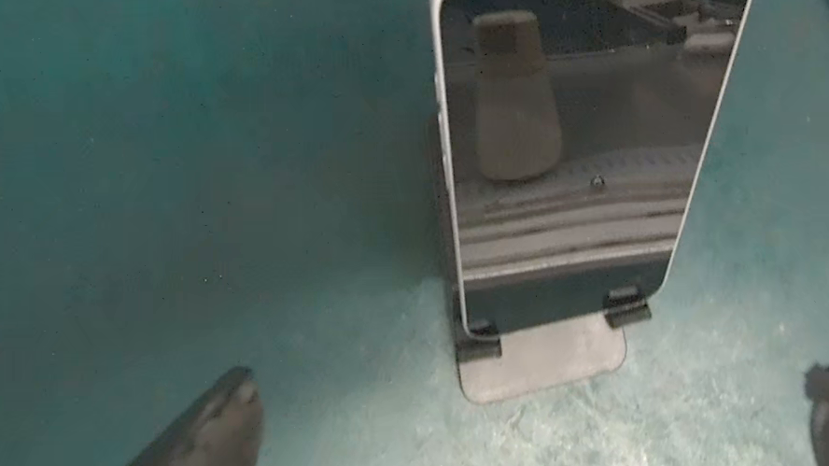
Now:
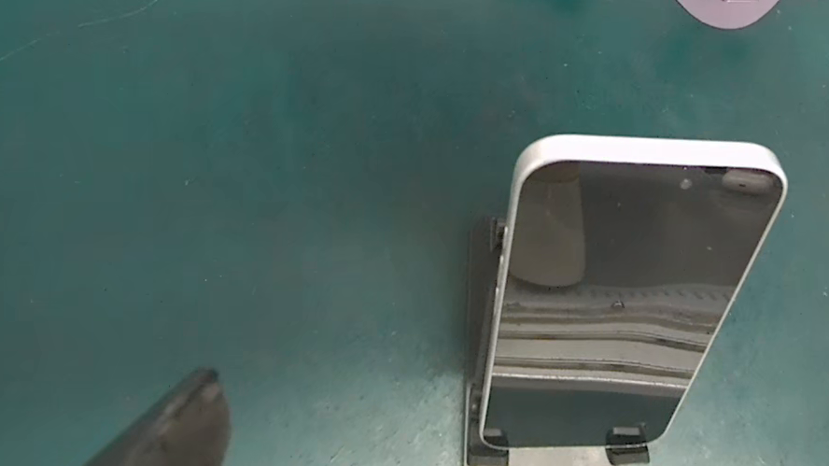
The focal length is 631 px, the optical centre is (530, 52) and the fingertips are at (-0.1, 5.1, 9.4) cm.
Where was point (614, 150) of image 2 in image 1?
out of view
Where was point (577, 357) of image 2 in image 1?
[566, 242]
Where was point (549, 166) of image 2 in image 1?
out of view
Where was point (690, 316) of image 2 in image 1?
[678, 184]
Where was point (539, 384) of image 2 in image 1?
[530, 275]
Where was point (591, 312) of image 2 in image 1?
[572, 195]
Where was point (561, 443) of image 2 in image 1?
[555, 319]
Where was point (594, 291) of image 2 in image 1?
[571, 170]
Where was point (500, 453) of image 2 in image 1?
[491, 343]
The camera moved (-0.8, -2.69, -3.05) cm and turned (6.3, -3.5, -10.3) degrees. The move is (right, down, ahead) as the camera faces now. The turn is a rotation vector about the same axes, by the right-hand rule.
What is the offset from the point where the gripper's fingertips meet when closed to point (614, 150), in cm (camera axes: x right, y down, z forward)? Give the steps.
In image 1: out of view, so can't triangulate
Depth by eye ≈ 15.4 cm
Right of the camera ≈ 2.1 cm
Down from the camera ≈ 2.2 cm
Offset = (right, down, depth) - fingertips = (2.1, 2.2, 15.4) - (-0.1, 5.1, 9.4) = (2.2, -2.9, 6.0) cm
If I closed now, would that point be between the fingertips? no
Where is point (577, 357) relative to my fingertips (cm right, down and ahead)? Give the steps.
In image 1: (566, 242)
Lens distortion: small, but non-square pixels can throw off triangulation
Depth by eye ≈ 20.3 cm
Right of the camera ≈ 1.5 cm
Down from the camera ≈ 9.2 cm
Offset = (right, down, depth) - fingertips = (1.5, 9.2, 20.3) - (-0.1, 5.1, 9.4) = (1.6, 4.1, 10.9) cm
If I closed now, would that point be between the fingertips? no
